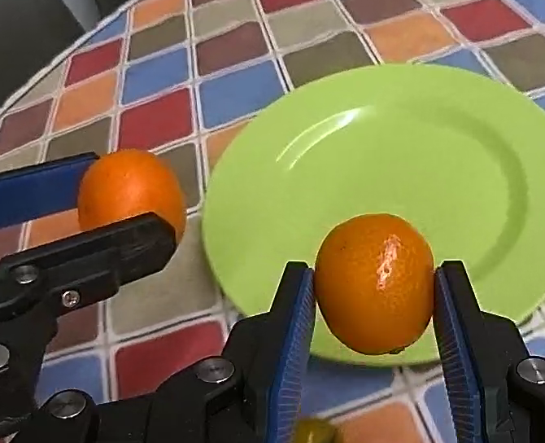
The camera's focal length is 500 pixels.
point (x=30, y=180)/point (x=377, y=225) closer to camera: point (x=377, y=225)
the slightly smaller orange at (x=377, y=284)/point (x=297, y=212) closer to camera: slightly smaller orange at (x=377, y=284)
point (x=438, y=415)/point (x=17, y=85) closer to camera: point (x=438, y=415)
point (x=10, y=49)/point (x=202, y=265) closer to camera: point (x=202, y=265)
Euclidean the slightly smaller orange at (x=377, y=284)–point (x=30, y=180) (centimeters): 12.2
